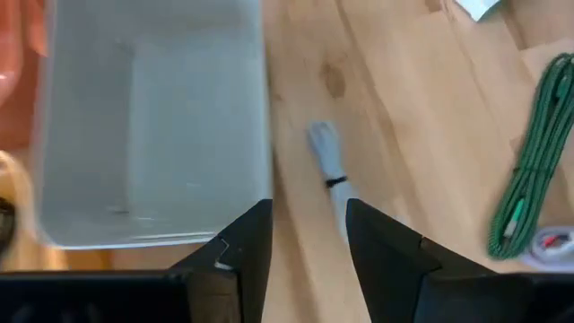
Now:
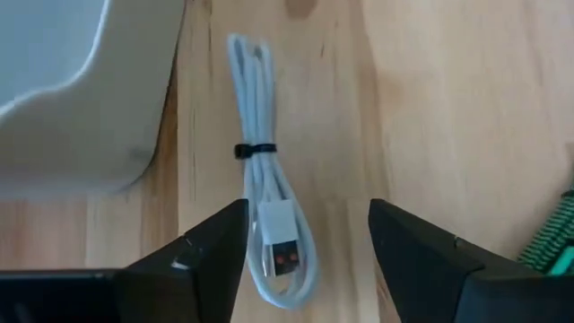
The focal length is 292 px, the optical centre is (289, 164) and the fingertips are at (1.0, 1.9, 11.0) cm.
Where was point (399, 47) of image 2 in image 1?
[401, 102]
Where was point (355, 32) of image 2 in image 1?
[373, 99]
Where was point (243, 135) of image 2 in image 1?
[327, 174]
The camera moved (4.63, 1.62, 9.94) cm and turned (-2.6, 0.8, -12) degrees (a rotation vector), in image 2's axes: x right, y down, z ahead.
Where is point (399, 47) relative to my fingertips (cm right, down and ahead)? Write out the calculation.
Match in image 1: (401, 102)
Lens distortion: small
Corrected for the turn = (401, 102) rotated by (2.6, -0.8, 12) degrees = (409, 113)
Disparity in y = 113 - 47 = 66 px
Pixels from centre = 113 - 164 = -51 px
Depth = (focal length · move down - pixels from centre · move ahead) / disparity = (292 · 1.62 - (-51) · 9.94) / 66 = (473.04 - (-506.94)) / 66 = 979.98 / 66 = 14.8 cm
Right of the camera = (x - centre x) · depth / focal length = (399 - 289) · 14.8 / 292 = 5.6 cm
Down from the camera = (y - centre y) · depth / focal length = (47 - 164) · 14.8 / 292 = -5.9 cm
From the fingertips = (right, down, depth) - fingertips = (5.6, -5.9, 14.8) - (1.0, 1.9, 11.0) = (4.6, -7.8, 3.8) cm
Between the fingers? no
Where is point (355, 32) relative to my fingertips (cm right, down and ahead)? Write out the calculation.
Match in image 1: (373, 99)
Lens distortion: small
Corrected for the turn = (373, 99) rotated by (2.6, -0.8, 12) degrees = (383, 104)
Disparity in y = 104 - 32 = 72 px
Pixels from centre = 104 - 164 = -60 px
Depth = (focal length · move down - pixels from centre · move ahead) / disparity = (292 · 1.62 - (-60) · 9.94) / 72 = (473.04 - (-596.4)) / 72 = 1069.44 / 72 = 14.9 cm
Right of the camera = (x - centre x) · depth / focal length = (355 - 289) · 14.9 / 292 = 3.4 cm
Down from the camera = (y - centre y) · depth / focal length = (32 - 164) · 14.9 / 292 = -6.7 cm
From the fingertips = (right, down, depth) - fingertips = (3.4, -6.7, 14.9) - (1.0, 1.9, 11.0) = (2.4, -8.6, 3.9) cm
Between the fingers? no
